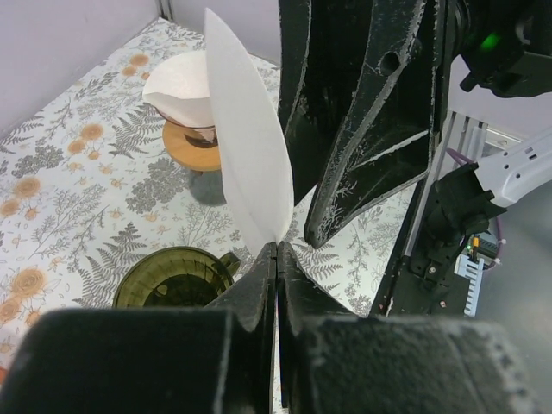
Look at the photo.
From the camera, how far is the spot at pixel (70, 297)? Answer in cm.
I'd estimate 48 cm.
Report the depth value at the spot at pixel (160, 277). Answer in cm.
It's about 33 cm away.
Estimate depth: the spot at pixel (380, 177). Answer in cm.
17 cm, roughly.
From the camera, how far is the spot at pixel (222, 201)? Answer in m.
Roughly 0.58 m.
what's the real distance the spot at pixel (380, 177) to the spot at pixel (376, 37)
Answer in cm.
7 cm or so.
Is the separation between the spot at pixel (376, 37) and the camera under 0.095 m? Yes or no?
no
